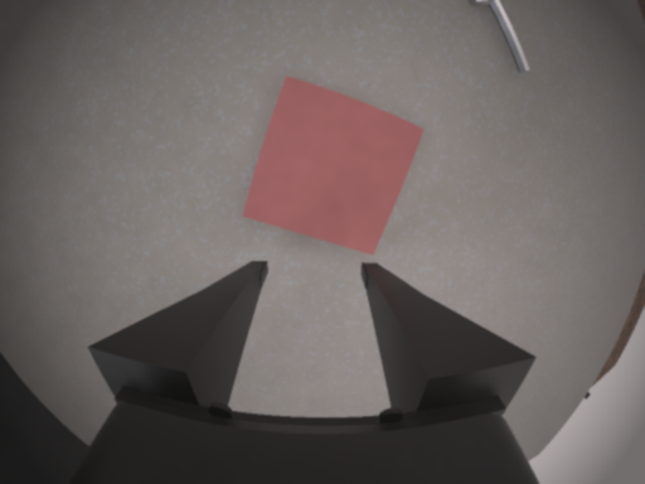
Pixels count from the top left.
From the camera, how far is pixel (268, 131)? A rough figure will do. Tell me briefly. -> It's roughly 13 centimetres from the lens.
From the camera, how far is the tile at pixel (330, 167)? A rough figure will do. Tell me briefly. -> Around 14 centimetres.
Can you tell if pixel (379, 117) is more than 20 centimetres away from the camera? (yes/no) -> No.
What's the distance to the hex key at pixel (505, 32) from the camera position? A rough figure will do. Tell me briefly. -> Roughly 11 centimetres from the viewpoint.
For this image, is the camera closer to pixel (281, 14) or not, when compared with pixel (279, 315)? (yes/no) -> Yes.
How much distance separates the camera from pixel (392, 251)? A rough figure will do. Tell me briefly. -> Looks like 16 centimetres.
Looking at this photo, what's the depth of pixel (209, 154)? A rough figure will do. Tell me briefly. -> Roughly 13 centimetres.
